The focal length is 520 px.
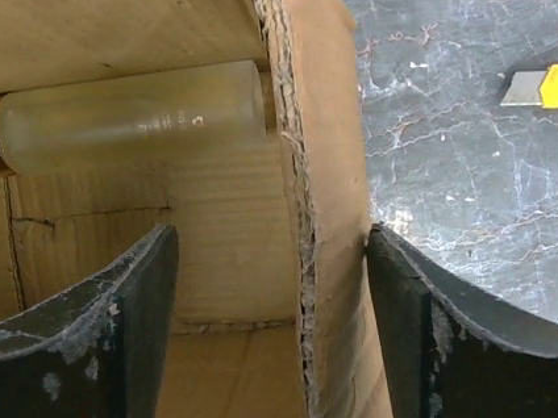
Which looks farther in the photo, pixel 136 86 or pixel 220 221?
pixel 220 221

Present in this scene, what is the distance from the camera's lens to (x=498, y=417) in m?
0.07

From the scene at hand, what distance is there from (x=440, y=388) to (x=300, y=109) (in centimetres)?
6.1

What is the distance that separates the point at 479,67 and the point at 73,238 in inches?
9.52

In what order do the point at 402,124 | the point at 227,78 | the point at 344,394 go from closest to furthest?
1. the point at 344,394
2. the point at 227,78
3. the point at 402,124

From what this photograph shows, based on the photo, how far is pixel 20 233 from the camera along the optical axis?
0.29 m

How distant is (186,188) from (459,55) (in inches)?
6.45

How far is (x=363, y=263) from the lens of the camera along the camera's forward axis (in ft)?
0.50

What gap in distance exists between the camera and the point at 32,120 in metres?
0.25

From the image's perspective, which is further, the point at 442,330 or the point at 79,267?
the point at 79,267

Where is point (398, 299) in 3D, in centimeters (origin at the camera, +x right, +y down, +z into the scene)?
(2.6, 2.0, 11.6)

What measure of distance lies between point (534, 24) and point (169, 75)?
0.19m

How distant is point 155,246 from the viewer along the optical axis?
0.13 metres

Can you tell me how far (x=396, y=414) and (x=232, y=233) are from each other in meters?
0.17

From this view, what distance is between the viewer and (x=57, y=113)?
24.7 cm

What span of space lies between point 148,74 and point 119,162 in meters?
0.05

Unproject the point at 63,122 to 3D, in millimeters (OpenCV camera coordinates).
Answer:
(-105, -42, 247)

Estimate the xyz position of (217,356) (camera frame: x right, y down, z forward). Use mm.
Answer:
(-31, 74, 263)

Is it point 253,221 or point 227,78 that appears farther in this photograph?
point 253,221

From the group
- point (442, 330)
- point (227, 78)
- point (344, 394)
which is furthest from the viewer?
point (227, 78)

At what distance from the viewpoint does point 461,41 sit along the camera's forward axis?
270 mm

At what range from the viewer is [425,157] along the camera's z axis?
11.00 inches

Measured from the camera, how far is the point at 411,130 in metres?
0.28
